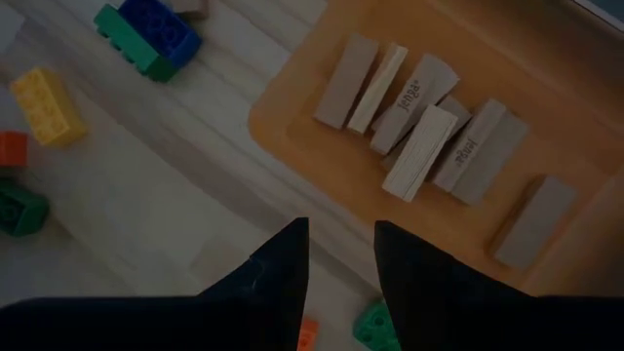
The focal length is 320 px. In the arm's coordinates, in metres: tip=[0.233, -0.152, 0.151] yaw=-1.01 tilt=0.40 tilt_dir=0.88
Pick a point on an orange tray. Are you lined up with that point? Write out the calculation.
Orange tray: at (293, 127)
Spot straight below the gripper: (352, 202)
Offset right in the picture ≈ -0.049 m
Offset up in the picture ≈ 0.064 m
Picture right, in the arm's axes = (cos(yaw), sin(yaw)) = (cos(-1.01), sin(-1.01)) = (0.532, -0.847)
Picture up, in the arm's axes = (-sin(yaw), cos(yaw)) = (0.847, 0.532)
Move = offset right × picture right + offset up × picture up = -0.049 × (0.532, -0.847) + 0.064 × (0.847, 0.532) = (0.028, 0.076) m
Target = tip + move = (0.233, -0.152) + (0.028, 0.076) = (0.261, -0.076) m
Length of the move = √(0.028² + 0.076²) = 0.081 m
Lined up (within 0.02 m)? 0.081 ≥ 0.02, so no
